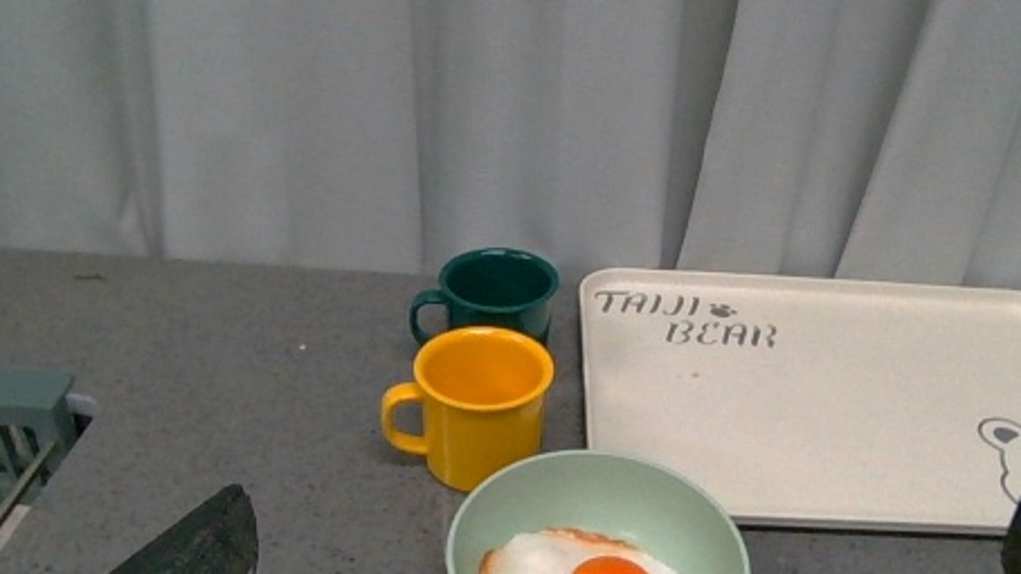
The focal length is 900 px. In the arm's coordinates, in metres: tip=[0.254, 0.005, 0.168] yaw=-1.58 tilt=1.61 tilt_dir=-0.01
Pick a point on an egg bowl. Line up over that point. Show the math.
Egg bowl: at (624, 498)
Where the gripper would land: below the image
Gap right in the image ≈ 0.041 m
Gap up in the image ≈ 0.291 m
Image right, in the arm's axes = (cos(yaw), sin(yaw)) = (cos(-1.58), sin(-1.58)) = (-0.009, -1.000)
Image up, in the arm's axes = (-sin(yaw), cos(yaw)) = (1.000, -0.009)
Move = gap right * image right + gap up * image up = 0.041 * (-0.009, -1.000) + 0.291 * (1.000, -0.009) = (0.291, -0.044) m
Goal = tip + move = (0.254, 0.005) + (0.291, -0.044) = (0.545, -0.039) m
Length of the move = sqrt(0.291^2 + (-0.044)^2) = 0.294 m
Lined up before moving (within 0.02 m)? 0.294 >= 0.02, so no
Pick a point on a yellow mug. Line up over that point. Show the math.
Yellow mug: at (480, 386)
Where the gripper would land: below the image
Gap right in the image ≈ -0.036 m
Gap up in the image ≈ 0.379 m
Image right, in the arm's axes = (cos(yaw), sin(yaw)) = (cos(-1.58), sin(-1.58)) = (-0.009, -1.000)
Image up, in the arm's axes = (-sin(yaw), cos(yaw)) = (1.000, -0.009)
Move = gap right * image right + gap up * image up = -0.036 * (-0.009, -1.000) + 0.379 * (1.000, -0.009) = (0.379, 0.033) m
Goal = tip + move = (0.254, 0.005) + (0.379, 0.033) = (0.633, 0.038) m
Length of the move = sqrt(0.379^2 + 0.033^2) = 0.380 m
Lined up before moving (within 0.02 m)? 0.380 >= 0.02, so no
